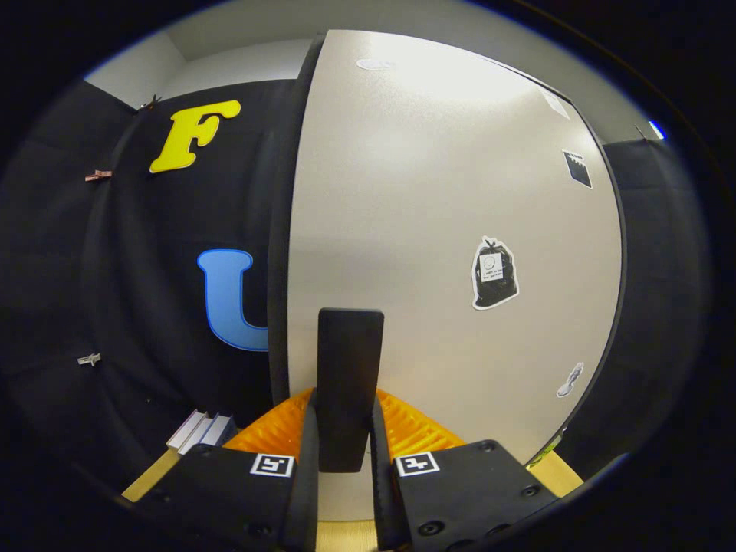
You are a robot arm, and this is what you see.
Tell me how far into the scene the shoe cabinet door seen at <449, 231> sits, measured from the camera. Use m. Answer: 0.162
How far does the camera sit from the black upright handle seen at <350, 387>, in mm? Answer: 119
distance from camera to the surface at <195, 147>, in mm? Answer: 504
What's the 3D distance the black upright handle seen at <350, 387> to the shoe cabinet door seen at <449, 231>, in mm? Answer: 127
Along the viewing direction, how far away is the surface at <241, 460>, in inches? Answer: 2.2
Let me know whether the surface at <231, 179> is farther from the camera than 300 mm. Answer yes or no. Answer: Yes
